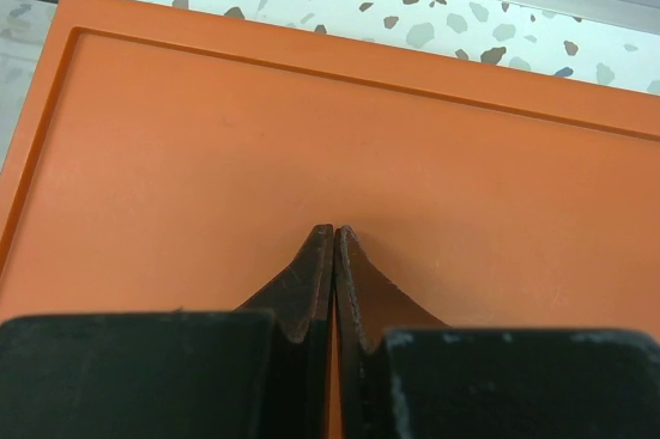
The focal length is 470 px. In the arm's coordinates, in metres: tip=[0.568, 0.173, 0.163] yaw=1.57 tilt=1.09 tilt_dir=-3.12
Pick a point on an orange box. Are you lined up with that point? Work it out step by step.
Orange box: pixel (352, 147)
Spot straight below the gripper: (333, 235)
Gap right in the image ≈ 0.006 m
Gap up in the image ≈ 0.029 m
Image right, in the arm's axes = (cos(yaw), sin(yaw)) = (cos(1.57), sin(1.57)) = (0.001, 1.000)
Image up, in the arm's axes = (-sin(yaw), cos(yaw)) = (-1.000, 0.001)
Move = gap right × image right + gap up × image up = 0.006 × (0.001, 1.000) + 0.029 × (-1.000, 0.001) = (-0.029, 0.006) m
New position = tip + move = (0.568, 0.173) + (-0.029, 0.006) = (0.539, 0.179) m
Distance to move = √((-0.029)² + 0.006²) = 0.030 m
Lined up (within 0.02 m)? 0.030 ≥ 0.02, so no
